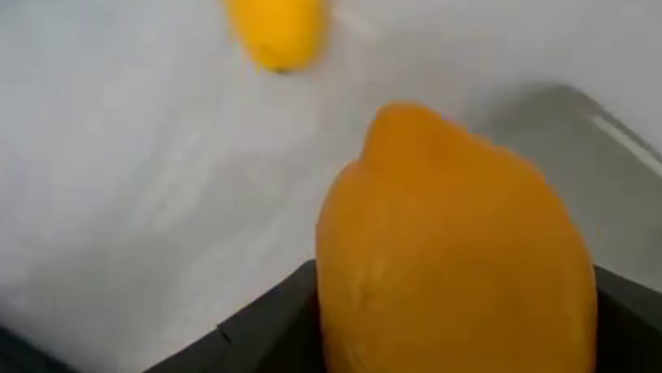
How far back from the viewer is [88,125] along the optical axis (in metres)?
0.305

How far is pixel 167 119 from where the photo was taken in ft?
0.973

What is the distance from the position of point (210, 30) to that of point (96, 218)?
0.424 ft

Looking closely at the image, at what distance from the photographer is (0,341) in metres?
0.314

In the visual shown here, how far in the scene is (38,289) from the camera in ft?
1.114

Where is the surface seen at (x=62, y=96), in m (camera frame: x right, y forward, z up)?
(-0.143, 0.302, 0.048)

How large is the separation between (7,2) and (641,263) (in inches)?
14.45

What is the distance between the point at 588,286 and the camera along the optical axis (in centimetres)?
8.0

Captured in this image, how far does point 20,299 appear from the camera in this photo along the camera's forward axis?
343 mm

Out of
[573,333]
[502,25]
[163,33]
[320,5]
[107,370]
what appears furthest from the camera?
[107,370]

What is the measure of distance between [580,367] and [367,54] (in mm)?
216

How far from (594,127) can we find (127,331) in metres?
0.299

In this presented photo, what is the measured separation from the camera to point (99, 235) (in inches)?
12.71

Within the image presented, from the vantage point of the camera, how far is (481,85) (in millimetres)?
265

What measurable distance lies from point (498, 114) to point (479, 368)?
0.212 m

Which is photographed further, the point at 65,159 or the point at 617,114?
the point at 65,159

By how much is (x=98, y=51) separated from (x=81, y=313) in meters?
0.160

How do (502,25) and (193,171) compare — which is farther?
(193,171)

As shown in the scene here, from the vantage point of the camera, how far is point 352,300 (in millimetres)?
80

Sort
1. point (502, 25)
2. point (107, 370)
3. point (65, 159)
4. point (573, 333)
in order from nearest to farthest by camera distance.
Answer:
point (573, 333) < point (502, 25) < point (65, 159) < point (107, 370)

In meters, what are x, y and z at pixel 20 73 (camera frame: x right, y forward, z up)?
(-0.165, 0.303, 0.060)

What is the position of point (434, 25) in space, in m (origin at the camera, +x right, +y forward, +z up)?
(0.052, 0.261, 0.081)

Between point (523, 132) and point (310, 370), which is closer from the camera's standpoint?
point (310, 370)
